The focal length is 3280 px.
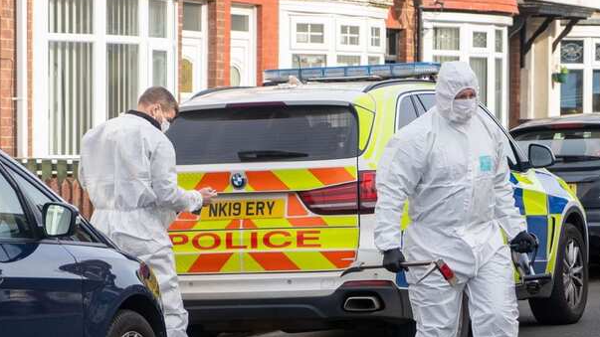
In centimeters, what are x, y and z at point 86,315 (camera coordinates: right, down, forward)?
(-90, 62, 1375)

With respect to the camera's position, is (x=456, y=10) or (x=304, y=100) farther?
(x=456, y=10)

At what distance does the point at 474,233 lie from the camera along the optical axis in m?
15.2

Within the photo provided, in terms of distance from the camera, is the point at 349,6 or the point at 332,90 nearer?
the point at 332,90

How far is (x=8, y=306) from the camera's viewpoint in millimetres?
12489

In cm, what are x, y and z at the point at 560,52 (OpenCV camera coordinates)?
(524, -234, 6602)

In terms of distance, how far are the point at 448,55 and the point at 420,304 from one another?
41.0 m

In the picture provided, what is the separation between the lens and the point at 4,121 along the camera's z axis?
36718 mm

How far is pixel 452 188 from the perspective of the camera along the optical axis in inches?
596

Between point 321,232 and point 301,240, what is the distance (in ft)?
0.42

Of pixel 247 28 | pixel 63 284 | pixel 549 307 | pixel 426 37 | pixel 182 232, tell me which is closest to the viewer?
pixel 63 284

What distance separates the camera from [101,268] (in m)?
14.3

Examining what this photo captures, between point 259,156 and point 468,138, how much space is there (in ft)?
11.1

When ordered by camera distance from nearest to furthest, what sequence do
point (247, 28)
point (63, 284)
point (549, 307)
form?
point (63, 284) < point (549, 307) < point (247, 28)

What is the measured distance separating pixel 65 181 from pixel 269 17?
33.6 feet

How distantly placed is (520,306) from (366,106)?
27.1ft

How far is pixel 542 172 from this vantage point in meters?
23.2

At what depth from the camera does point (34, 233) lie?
525 inches

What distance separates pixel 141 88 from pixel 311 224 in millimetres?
21772

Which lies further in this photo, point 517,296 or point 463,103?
point 517,296

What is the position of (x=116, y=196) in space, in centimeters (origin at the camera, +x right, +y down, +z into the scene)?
(-99, 15, 1776)

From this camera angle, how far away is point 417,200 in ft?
50.2

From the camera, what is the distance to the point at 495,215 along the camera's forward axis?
1572 centimetres
